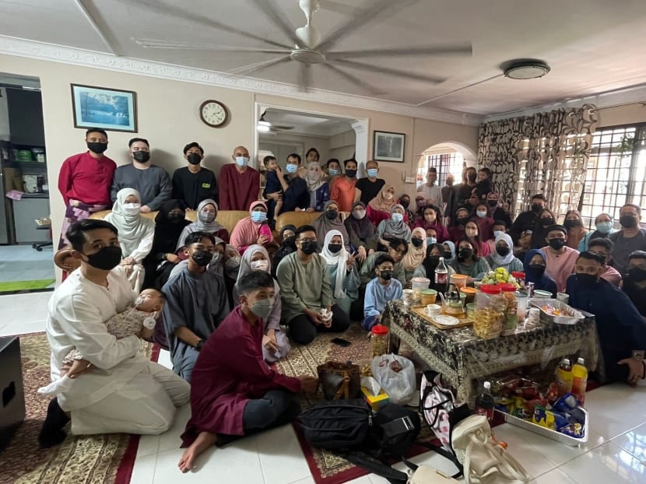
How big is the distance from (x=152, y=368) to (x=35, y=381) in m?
0.94

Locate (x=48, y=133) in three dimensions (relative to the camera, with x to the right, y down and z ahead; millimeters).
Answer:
(-3191, -1263, 3805)

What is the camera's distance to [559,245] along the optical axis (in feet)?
11.0

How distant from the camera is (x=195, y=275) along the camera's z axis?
7.69 ft

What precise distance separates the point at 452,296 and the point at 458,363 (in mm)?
470

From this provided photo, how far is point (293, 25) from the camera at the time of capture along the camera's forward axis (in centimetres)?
298

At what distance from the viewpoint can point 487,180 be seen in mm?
5871

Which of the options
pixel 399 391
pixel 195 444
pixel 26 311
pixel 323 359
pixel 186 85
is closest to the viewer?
pixel 195 444

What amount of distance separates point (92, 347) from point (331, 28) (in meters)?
3.04

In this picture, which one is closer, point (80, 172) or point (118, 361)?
point (118, 361)

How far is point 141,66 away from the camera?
403 cm

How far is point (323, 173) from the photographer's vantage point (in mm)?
5262

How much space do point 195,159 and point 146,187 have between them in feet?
2.18

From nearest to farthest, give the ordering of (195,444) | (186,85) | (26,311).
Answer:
(195,444) → (26,311) → (186,85)

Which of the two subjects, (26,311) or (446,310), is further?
(26,311)

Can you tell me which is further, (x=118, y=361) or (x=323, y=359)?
(x=323, y=359)

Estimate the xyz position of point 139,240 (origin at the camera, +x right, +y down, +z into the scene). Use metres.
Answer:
(-1.89, -0.02, 3.37)

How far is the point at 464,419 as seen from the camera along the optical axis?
5.25ft

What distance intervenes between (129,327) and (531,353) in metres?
2.23

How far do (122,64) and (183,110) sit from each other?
0.79 m

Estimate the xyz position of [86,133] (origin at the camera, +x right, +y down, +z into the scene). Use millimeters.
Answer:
(-2664, -1225, 3689)

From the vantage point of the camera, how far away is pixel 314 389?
196 centimetres

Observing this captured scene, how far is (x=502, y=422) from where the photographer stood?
1874 millimetres
